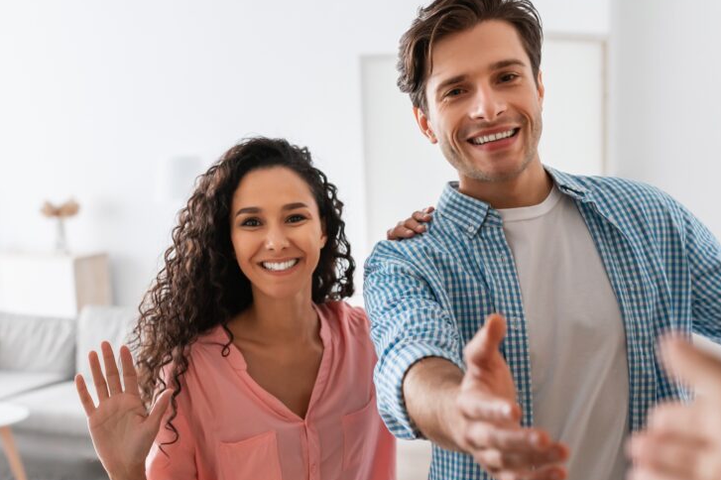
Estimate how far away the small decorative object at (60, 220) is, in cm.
556.6
